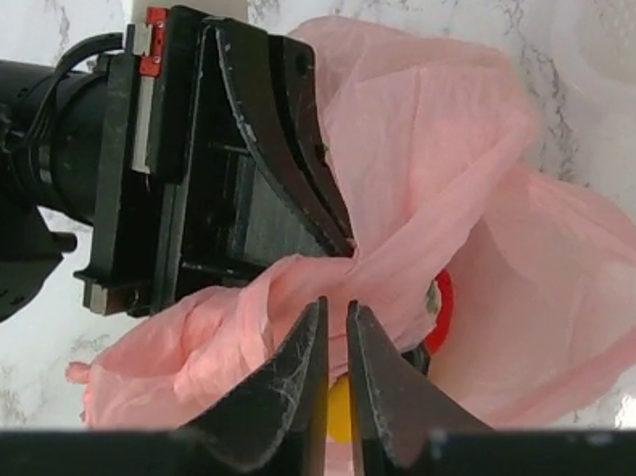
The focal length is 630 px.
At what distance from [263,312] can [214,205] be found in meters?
0.069

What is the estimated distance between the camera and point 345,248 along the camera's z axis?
7.52 inches

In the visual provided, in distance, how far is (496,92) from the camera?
0.175 meters

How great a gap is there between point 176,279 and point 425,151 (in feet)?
0.286

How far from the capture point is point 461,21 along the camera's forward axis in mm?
413

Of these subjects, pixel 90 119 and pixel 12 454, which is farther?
pixel 90 119

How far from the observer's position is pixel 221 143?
0.643 ft

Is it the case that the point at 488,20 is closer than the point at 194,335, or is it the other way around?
the point at 194,335

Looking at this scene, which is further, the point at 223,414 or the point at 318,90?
the point at 318,90

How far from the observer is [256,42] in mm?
194

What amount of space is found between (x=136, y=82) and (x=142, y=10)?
23 mm

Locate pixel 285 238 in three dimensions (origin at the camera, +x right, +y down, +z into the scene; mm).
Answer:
(-10, 0, 197)

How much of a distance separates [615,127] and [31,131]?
317 millimetres

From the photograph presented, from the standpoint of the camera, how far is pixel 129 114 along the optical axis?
19.0cm

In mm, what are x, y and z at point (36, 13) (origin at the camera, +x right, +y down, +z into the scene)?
(-250, -200, 564)

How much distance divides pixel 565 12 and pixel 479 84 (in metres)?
0.146

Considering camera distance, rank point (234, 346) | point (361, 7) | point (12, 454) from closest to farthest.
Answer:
point (12, 454) → point (234, 346) → point (361, 7)

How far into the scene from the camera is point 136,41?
18.6cm

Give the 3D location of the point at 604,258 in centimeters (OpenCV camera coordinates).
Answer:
(8.5, 0.6, 18.2)

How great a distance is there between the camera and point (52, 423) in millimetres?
508

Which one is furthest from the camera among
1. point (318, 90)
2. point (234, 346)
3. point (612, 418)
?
point (612, 418)

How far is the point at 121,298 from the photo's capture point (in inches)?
7.74

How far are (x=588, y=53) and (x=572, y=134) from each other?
0.100 metres
